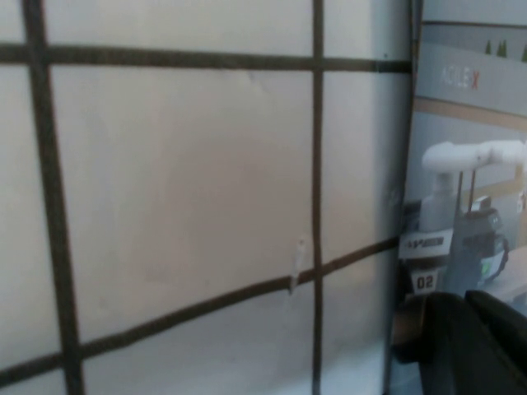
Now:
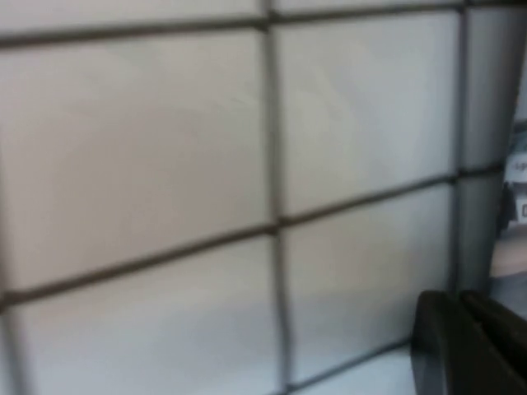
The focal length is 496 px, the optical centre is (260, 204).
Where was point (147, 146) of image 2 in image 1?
out of view
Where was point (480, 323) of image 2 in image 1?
on the gripper
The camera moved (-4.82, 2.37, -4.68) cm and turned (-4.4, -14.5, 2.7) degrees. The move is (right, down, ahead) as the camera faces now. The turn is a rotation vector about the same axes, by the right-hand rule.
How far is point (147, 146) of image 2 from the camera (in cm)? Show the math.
Same point in image 1: out of view, so can't triangulate
Depth by eye ≈ 10.6 cm
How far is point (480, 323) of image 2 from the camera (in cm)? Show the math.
Same point in image 1: it moves with the camera, so can't triangulate
Depth by eye ≈ 9.5 cm
